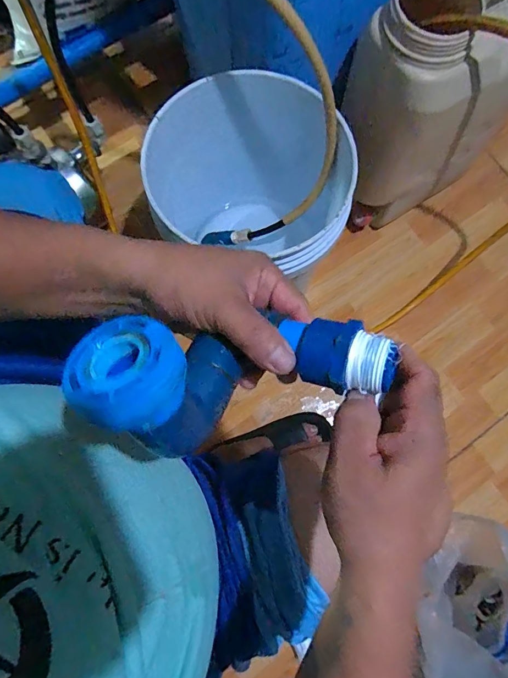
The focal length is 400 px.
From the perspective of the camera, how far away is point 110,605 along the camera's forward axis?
0.747 ft

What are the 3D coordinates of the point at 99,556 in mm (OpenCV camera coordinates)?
(-94, 136, 245)

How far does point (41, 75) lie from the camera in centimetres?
74.5

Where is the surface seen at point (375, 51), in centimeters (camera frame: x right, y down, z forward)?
(16.6, -38.5, 54.8)

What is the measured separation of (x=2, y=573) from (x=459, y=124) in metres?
0.736

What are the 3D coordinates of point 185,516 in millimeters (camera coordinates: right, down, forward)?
(-53, 141, 310)

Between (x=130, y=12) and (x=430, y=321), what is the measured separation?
79.7 cm

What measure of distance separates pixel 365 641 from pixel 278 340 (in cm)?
16.2

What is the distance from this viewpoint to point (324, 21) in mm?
556

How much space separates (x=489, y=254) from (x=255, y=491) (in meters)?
0.750

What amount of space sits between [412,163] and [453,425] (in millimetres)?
484

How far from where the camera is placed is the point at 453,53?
499mm

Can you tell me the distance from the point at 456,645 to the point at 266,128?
0.800m

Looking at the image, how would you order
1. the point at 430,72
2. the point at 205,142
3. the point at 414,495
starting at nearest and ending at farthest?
the point at 414,495 < the point at 430,72 < the point at 205,142

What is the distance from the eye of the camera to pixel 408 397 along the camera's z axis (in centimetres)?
21.8

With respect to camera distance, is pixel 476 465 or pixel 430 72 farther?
pixel 476 465

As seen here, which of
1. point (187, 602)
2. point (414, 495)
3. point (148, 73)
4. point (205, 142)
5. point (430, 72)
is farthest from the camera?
point (148, 73)

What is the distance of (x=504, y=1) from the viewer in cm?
56.2

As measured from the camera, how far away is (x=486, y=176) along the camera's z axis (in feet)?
2.847

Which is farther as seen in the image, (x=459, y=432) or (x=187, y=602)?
(x=459, y=432)

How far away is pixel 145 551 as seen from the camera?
0.269 m

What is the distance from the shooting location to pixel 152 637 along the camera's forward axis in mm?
249

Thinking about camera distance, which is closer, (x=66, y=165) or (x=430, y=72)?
(x=430, y=72)
